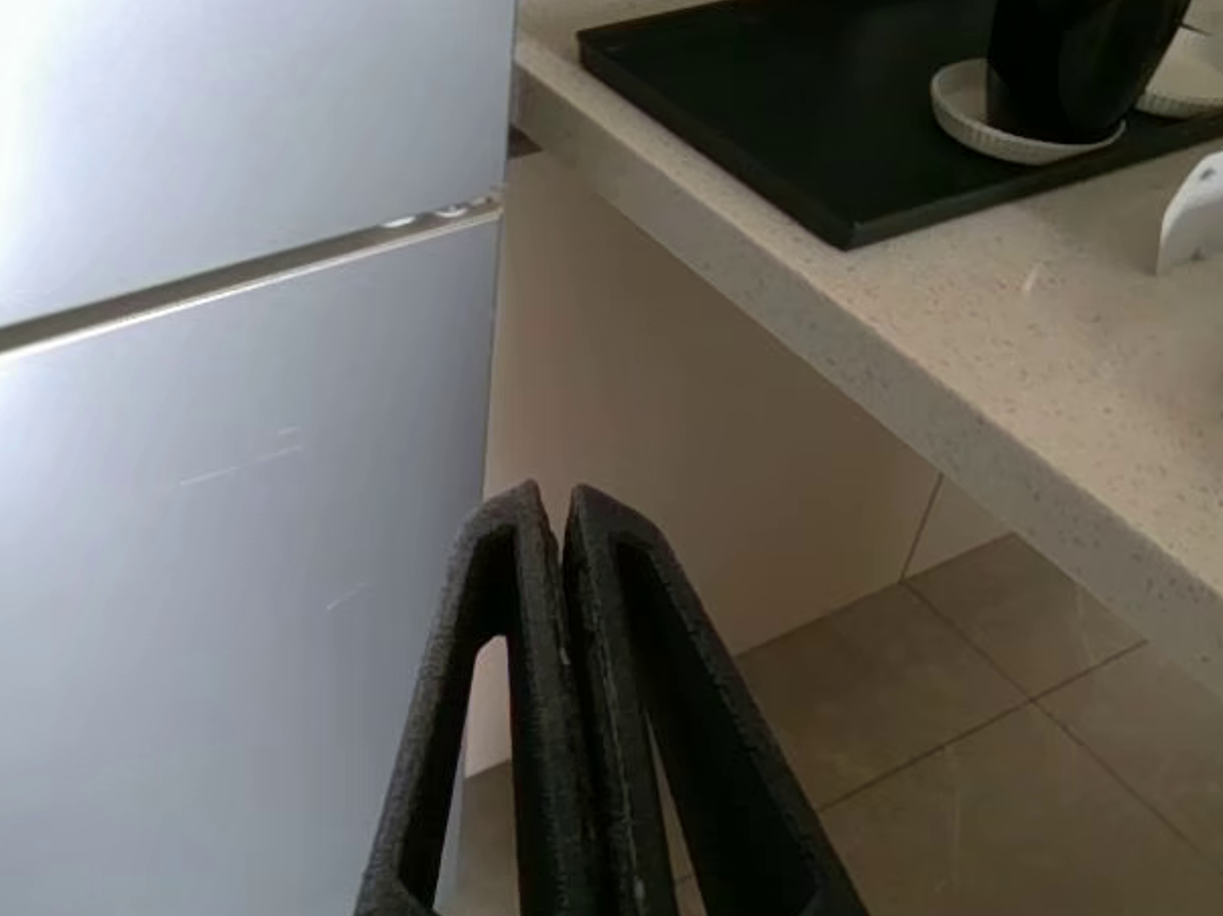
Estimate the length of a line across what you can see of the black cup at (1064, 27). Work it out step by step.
Physical size ≈ 8.2 cm
Edges: (997, 10), (1164, 52)
Size in the image = sqrt((1164 - 997)^2 + (52 - 10)^2) = 172 px
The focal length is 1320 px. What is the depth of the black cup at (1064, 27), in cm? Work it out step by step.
Depth = focal length * physical size / size in the image = 1320 * 8.2 / 172 = 62.9 cm
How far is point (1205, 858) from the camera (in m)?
1.385
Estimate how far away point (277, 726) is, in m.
0.963
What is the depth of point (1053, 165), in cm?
67.4
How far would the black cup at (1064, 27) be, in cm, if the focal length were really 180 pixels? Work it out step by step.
Depth = focal length * physical size / size in the image = 180 * 8.2 / 172 = 8.6 cm
